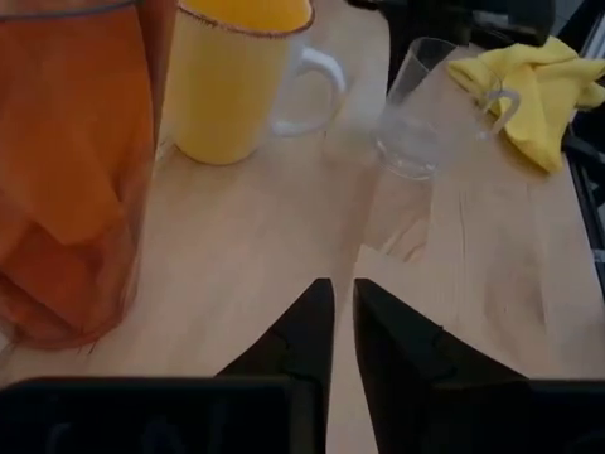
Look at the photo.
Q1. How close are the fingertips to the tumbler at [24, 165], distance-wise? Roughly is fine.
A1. About 84 millimeters

